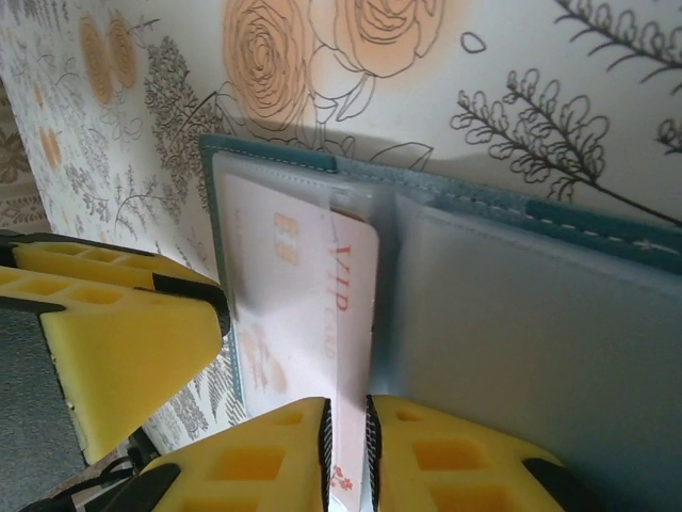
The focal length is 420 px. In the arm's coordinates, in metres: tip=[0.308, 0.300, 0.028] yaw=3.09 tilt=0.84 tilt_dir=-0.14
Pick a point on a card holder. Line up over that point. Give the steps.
Card holder: pixel (529, 314)
Spot straight below the gripper: (359, 407)
Error right in the image ≈ 0.030 m
Error up in the image ≈ 0.035 m
Image right, in the arm's axes = (cos(yaw), sin(yaw)) = (cos(3.09), sin(3.09)) = (-0.999, 0.052)
Image up, in the arm's axes = (-sin(yaw), cos(yaw)) = (-0.052, -0.999)
Move = error right × image right + error up × image up = 0.030 × (-0.999, 0.052) + 0.035 × (-0.052, -0.999) = (-0.032, -0.033) m
Goal = tip + move = (0.308, 0.300) + (-0.032, -0.033) = (0.276, 0.267) m
Length of the move = √((-0.032)² + (-0.033)²) = 0.046 m
Lined up before moving (within 0.02 m)? 0.046 ≥ 0.02, so no
